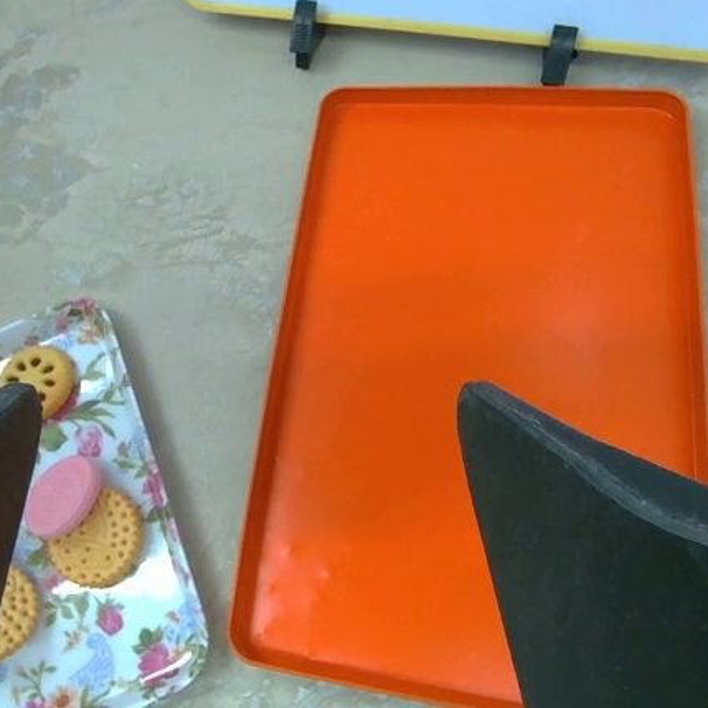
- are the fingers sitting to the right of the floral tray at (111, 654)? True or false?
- True.
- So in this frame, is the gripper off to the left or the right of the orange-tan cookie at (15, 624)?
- Right.
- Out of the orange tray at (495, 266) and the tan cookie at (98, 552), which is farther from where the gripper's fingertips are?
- The orange tray.
